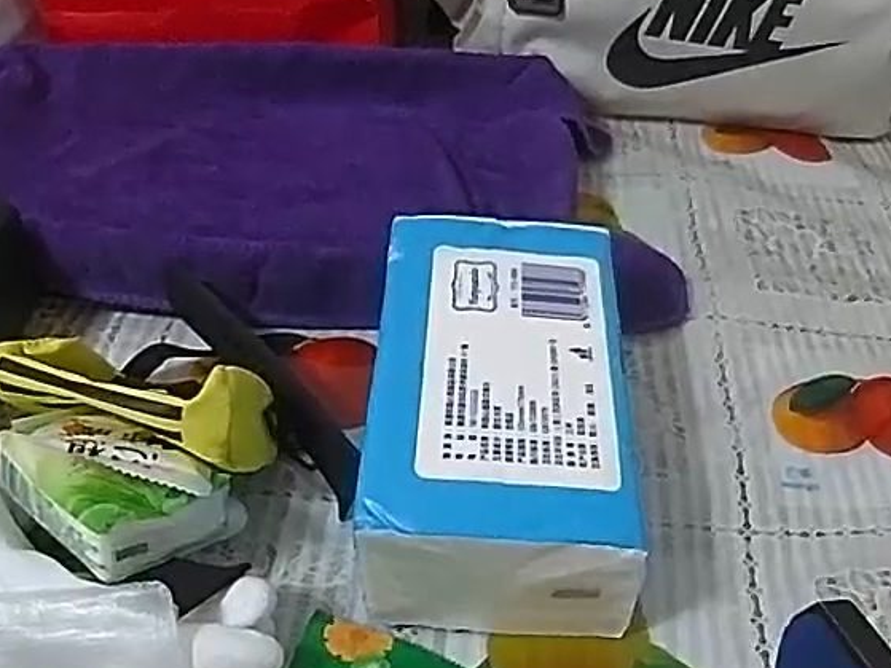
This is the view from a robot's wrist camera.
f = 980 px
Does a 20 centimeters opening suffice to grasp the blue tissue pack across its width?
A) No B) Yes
B
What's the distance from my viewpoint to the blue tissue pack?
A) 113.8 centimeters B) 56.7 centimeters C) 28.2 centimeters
C
